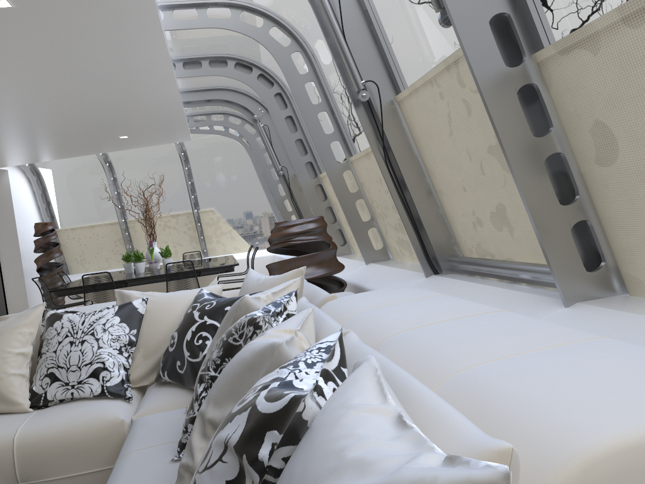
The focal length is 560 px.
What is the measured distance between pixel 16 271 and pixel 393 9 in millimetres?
9831

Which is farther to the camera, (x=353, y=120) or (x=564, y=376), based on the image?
(x=353, y=120)

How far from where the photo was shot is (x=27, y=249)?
1084 cm

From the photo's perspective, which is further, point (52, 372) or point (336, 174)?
point (336, 174)

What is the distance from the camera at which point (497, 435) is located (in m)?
0.94

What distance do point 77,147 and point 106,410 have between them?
25.2ft

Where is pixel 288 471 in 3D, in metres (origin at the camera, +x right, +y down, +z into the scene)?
(-0.05, 0.33, 0.81)

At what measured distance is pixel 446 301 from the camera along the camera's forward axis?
2.00 m

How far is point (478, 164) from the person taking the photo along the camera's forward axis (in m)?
2.97

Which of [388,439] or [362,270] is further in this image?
[362,270]

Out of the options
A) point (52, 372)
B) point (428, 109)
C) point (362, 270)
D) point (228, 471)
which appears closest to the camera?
point (228, 471)

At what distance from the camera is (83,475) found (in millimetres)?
2382

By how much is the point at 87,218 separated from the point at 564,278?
1119cm

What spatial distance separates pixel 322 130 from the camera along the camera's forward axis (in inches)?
204

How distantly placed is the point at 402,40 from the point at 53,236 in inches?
353

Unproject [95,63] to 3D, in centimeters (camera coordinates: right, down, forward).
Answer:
(-209, -165, 515)

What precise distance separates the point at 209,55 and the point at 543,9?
4.98 m

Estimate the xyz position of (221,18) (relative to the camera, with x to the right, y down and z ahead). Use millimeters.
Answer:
(-906, -2000, 5004)

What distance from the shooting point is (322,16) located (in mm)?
3618

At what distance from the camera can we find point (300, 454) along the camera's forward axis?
82 centimetres

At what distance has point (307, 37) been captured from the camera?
4958 mm

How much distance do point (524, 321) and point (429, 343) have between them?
293 mm

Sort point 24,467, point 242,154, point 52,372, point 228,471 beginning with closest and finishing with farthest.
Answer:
point 228,471 → point 24,467 → point 52,372 → point 242,154
